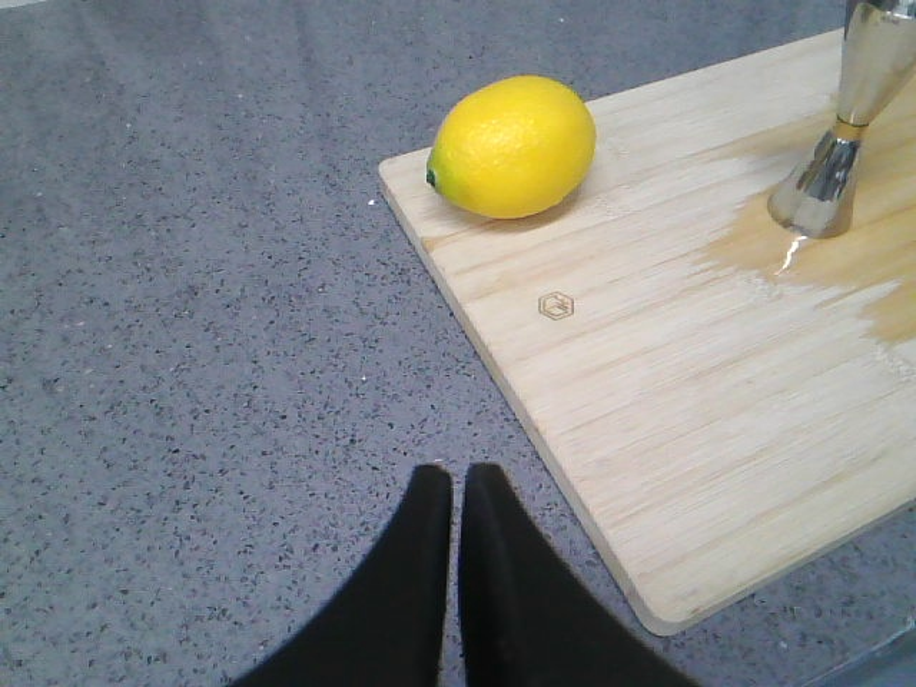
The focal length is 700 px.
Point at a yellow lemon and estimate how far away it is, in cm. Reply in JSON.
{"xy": [514, 148], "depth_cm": 31.8}
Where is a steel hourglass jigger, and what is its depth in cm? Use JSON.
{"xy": [845, 129], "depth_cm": 32.8}
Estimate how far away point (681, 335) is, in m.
0.314
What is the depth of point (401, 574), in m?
0.080
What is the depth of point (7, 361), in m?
0.328
